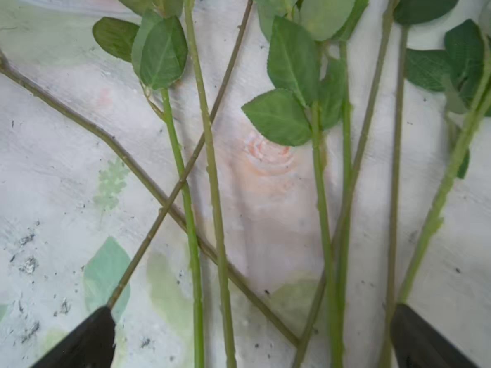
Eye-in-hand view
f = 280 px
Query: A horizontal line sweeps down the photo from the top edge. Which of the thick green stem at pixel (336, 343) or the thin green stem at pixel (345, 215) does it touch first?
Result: The thin green stem.
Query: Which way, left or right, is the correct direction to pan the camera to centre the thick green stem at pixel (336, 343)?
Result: Right.
